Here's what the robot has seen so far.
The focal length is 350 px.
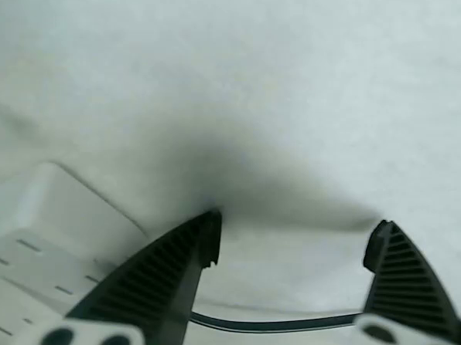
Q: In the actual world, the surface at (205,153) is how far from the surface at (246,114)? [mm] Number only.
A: 21
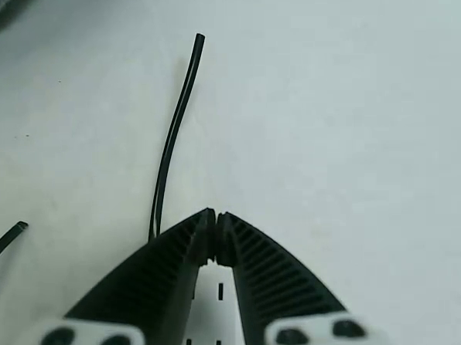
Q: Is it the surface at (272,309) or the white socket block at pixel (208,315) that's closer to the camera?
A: surface at (272,309)
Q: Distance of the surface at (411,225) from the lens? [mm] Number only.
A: 176
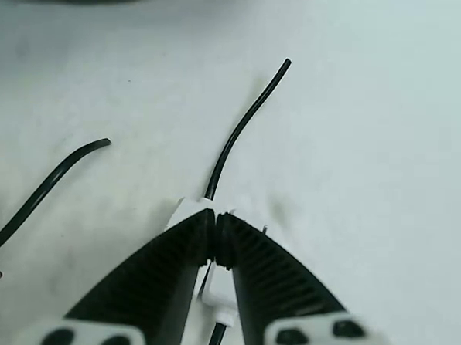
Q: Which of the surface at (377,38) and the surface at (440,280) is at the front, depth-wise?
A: surface at (440,280)
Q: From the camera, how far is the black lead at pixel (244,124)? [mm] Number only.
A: 241
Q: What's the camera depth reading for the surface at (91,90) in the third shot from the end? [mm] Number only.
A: 96
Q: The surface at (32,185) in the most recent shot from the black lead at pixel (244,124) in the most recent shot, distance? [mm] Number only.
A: 136
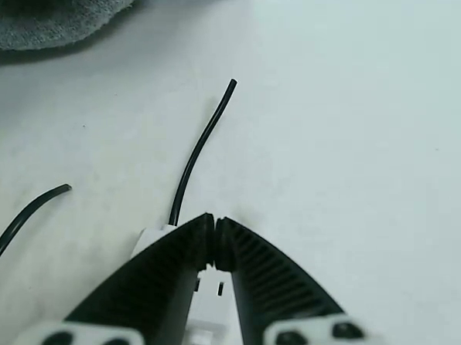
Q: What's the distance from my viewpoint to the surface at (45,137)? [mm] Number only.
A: 245
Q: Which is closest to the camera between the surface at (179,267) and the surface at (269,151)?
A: surface at (179,267)
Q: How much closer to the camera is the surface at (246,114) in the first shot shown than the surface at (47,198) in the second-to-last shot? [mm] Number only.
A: 97
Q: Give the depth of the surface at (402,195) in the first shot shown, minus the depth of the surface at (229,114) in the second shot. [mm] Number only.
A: -68
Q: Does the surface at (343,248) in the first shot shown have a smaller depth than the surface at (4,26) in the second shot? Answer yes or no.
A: Yes
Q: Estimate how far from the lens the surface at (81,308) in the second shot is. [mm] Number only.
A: 85
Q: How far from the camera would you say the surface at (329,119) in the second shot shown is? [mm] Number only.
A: 194
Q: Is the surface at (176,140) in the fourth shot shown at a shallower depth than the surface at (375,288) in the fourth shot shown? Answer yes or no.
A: No
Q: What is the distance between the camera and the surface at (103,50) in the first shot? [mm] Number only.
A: 88
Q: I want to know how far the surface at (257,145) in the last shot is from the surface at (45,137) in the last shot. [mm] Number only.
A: 149
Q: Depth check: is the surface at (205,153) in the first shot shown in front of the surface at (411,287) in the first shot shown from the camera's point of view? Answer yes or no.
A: No
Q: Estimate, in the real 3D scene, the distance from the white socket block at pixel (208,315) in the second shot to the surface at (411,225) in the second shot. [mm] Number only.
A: 108
